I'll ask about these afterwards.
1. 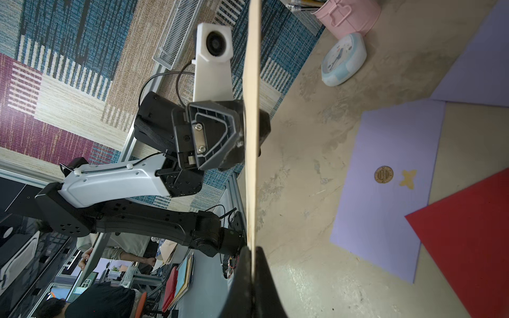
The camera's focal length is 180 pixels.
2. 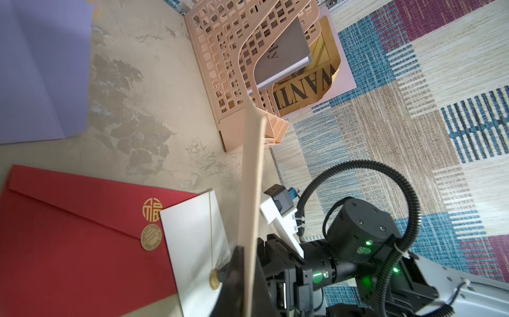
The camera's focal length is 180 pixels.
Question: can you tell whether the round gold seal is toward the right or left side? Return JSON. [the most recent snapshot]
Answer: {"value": "left"}

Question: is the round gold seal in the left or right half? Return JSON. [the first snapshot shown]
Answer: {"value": "right"}

